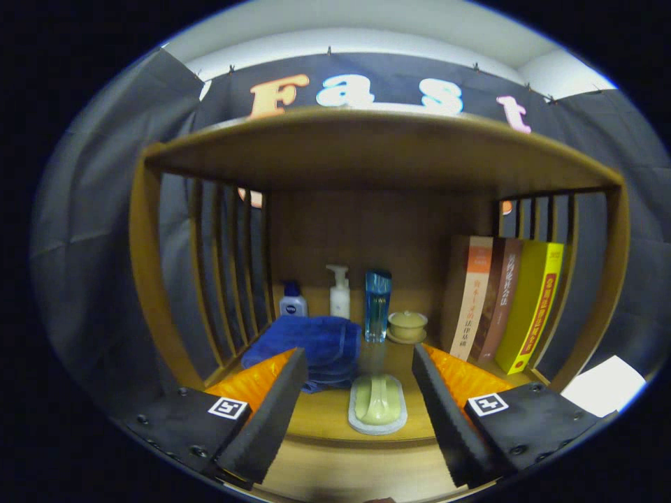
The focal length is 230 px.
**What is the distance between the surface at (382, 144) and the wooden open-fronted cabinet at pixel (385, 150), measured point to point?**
Somewhere around 0.019 metres.

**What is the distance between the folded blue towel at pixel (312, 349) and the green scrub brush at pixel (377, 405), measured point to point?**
Somewhere around 0.160 metres.

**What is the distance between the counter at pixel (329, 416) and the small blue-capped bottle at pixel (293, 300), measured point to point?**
Somewhere around 0.323 metres.

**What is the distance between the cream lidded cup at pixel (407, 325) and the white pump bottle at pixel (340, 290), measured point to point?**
Somewhere around 0.177 metres.

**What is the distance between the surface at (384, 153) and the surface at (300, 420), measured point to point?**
Somewhere around 0.435 metres.

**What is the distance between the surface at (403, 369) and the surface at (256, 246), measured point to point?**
Somewhere around 0.433 metres.

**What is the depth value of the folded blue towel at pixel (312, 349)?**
That's 0.347 metres.

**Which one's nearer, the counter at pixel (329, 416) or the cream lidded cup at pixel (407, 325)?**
The counter is in front.

